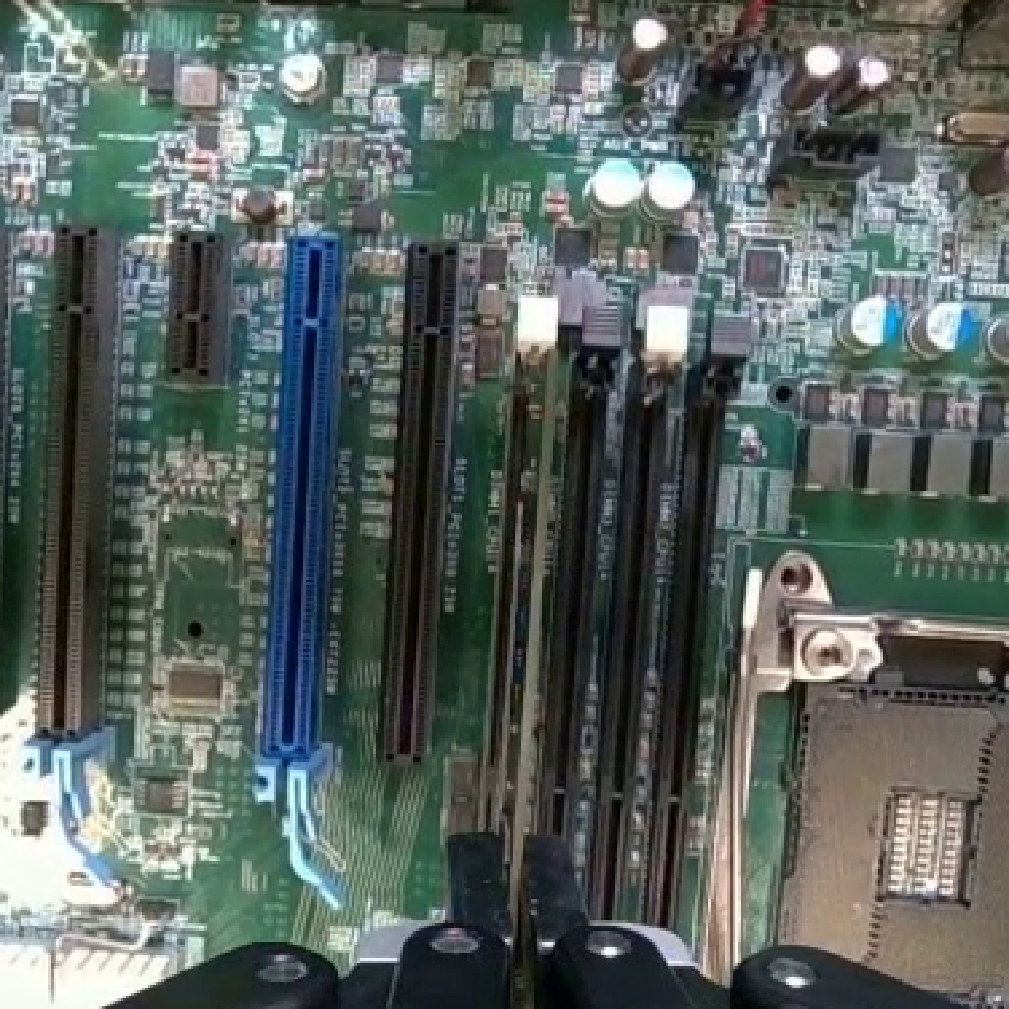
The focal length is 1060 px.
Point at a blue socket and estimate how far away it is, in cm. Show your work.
Pixel: (296, 503)
Opposite edges: (297, 237), (297, 873)
Apparent span = 873 - 237 = 636 px
Actual span: about 10.8 cm
Distance from the camera = focal length * actual span / apparent span = 1060 * 10.8 / 636 = 18.0 cm
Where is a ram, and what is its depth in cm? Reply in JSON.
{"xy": [519, 610], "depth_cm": 18.9}
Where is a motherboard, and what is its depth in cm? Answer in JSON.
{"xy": [186, 691], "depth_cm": 19.4}
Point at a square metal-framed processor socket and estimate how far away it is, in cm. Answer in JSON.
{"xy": [935, 809], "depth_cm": 19.0}
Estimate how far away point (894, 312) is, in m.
0.177
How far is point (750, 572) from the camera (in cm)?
18.8
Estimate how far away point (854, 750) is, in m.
0.189
